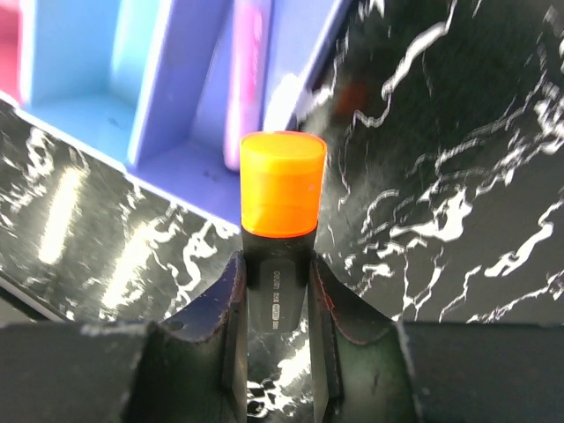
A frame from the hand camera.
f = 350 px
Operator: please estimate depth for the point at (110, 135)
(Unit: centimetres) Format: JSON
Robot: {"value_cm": 21.9}
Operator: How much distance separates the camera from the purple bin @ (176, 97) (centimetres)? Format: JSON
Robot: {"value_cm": 20.6}
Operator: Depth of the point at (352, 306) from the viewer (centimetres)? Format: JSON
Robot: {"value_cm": 8.8}
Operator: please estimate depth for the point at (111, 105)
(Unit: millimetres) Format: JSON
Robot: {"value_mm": 250}
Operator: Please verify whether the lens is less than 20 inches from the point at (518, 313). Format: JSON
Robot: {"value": true}
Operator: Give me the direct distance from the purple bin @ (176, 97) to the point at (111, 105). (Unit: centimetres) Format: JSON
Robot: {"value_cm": 7.7}
